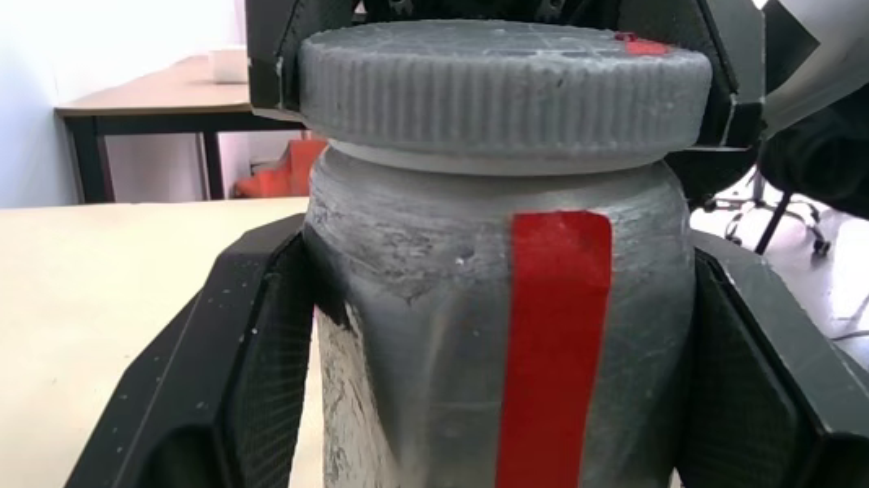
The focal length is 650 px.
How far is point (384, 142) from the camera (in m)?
0.068
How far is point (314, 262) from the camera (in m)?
0.084
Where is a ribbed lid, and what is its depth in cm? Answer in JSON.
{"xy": [456, 88], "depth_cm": 6.4}
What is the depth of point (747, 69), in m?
0.082
